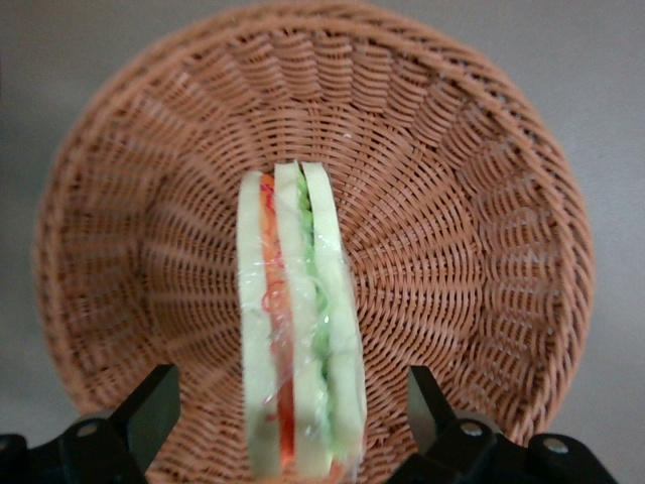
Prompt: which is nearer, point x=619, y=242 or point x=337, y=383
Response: point x=337, y=383

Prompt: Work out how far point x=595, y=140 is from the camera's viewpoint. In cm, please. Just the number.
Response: 23.4

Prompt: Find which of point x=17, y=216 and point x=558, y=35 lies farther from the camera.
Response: point x=17, y=216

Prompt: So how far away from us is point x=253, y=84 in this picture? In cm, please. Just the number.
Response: 21.3

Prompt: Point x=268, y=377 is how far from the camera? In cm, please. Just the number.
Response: 15.7

